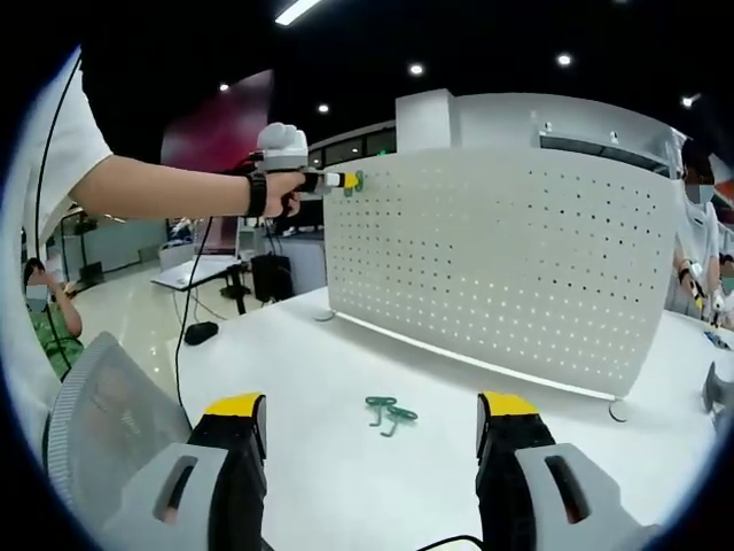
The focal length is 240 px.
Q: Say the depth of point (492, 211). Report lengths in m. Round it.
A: 0.32 m
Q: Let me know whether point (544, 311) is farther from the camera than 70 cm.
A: no
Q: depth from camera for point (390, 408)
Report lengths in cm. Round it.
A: 30 cm
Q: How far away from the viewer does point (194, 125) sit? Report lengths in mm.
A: 567 mm
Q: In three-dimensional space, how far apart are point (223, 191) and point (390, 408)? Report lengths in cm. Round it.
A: 36 cm
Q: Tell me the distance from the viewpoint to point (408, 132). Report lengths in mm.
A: 2476 mm
